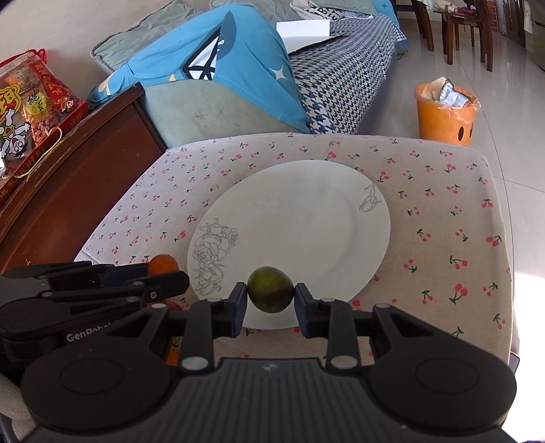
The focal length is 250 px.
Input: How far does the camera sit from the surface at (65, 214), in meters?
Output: About 0.352 m.
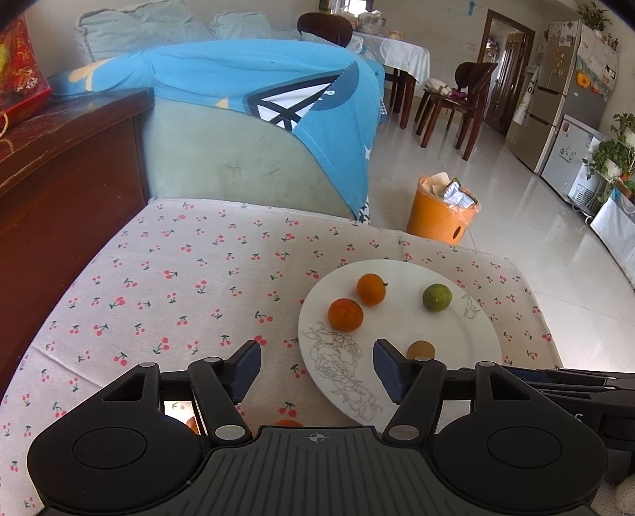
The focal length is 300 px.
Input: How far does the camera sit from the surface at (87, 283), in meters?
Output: About 0.256 m.
